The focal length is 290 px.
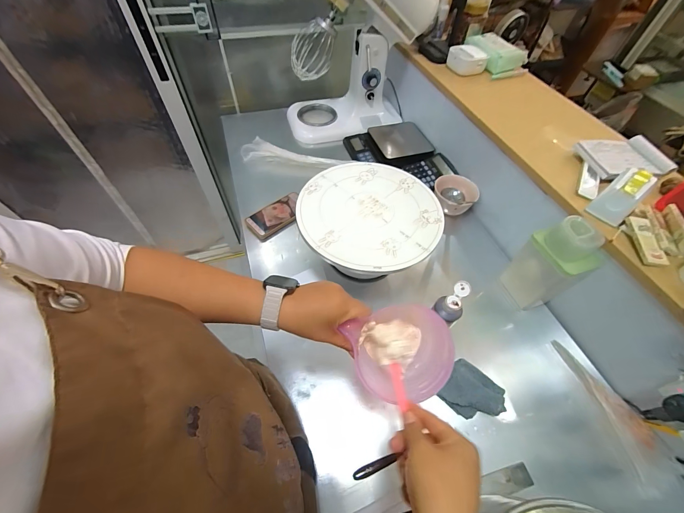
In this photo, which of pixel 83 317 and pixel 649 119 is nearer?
pixel 83 317

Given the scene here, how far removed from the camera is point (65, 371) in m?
0.157

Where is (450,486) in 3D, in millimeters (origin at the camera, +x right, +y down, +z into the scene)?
(83, 176, 222)

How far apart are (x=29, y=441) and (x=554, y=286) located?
723 millimetres

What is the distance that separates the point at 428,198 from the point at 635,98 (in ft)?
6.904

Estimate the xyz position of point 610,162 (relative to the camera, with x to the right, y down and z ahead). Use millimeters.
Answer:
(549, -191, 593)

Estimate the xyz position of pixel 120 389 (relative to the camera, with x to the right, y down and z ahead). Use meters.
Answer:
(-0.134, 0.080, 0.176)

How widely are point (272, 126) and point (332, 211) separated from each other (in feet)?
2.010

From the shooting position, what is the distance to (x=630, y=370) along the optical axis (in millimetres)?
517

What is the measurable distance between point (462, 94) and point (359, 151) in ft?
1.097

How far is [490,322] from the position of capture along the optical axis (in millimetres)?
715

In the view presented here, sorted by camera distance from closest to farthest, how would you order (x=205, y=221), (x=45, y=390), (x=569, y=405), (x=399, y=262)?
(x=45, y=390) → (x=399, y=262) → (x=569, y=405) → (x=205, y=221)

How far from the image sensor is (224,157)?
79.89 inches

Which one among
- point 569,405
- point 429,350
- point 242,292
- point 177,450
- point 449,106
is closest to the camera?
point 177,450

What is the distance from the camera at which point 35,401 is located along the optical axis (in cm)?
13.9

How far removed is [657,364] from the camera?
1.564ft

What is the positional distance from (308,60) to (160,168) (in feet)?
2.914

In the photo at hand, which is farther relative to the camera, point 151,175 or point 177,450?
point 151,175

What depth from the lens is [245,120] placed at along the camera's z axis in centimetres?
104.2

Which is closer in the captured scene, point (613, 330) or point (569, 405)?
point (613, 330)

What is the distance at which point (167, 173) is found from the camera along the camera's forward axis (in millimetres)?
1353

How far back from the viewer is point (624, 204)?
1.597 feet

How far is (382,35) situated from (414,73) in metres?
0.138
